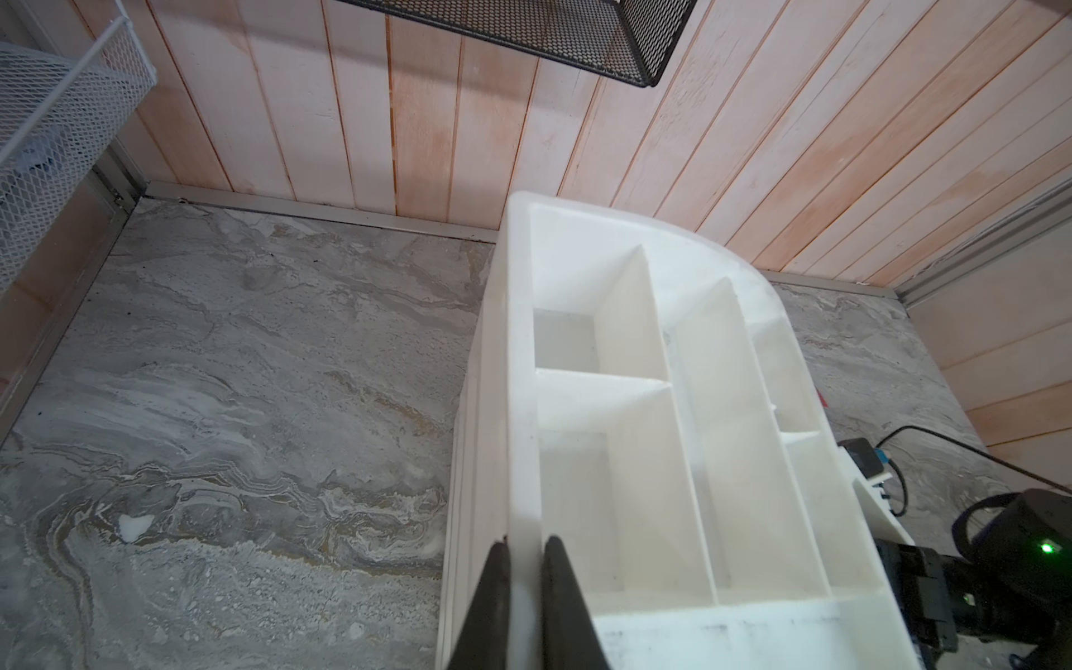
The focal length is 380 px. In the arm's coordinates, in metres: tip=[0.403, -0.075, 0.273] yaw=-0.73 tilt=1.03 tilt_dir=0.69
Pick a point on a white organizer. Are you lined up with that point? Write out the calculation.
White organizer: at (645, 440)
Where the gripper would land, going straight down: (527, 555)
Gap right in the image ≈ 0.062 m
Gap up in the image ≈ 0.043 m
Image right, in the arm's axes = (cos(yaw), sin(yaw)) = (cos(-0.73), sin(-0.73)) = (0.745, -0.667)
Image up, in the arm's axes = (-sin(yaw), cos(yaw)) = (0.667, 0.745)
Move = gap right * image right + gap up * image up = 0.062 * (0.745, -0.667) + 0.043 * (0.667, 0.745) = (0.075, -0.009) m
New position = tip + move = (0.403, -0.075) + (0.075, -0.009) = (0.478, -0.084) m
Distance to move = sqrt(0.075^2 + (-0.009)^2) = 0.076 m
Lined up (within 0.02 m)? 0.076 >= 0.02, so no
